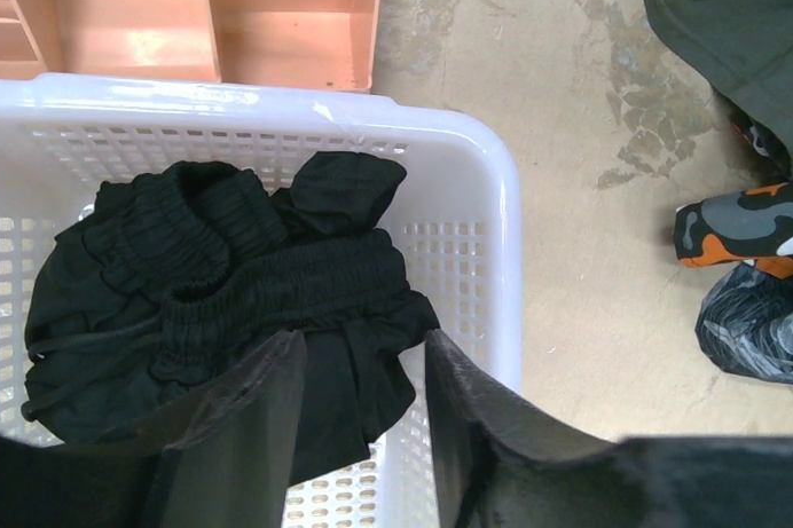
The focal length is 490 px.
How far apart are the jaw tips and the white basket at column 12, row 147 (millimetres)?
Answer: approx. 179 mm
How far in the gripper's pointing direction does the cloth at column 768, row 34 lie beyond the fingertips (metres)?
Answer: approx. 0.256 m
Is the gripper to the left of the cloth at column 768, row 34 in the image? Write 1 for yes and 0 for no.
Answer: 1
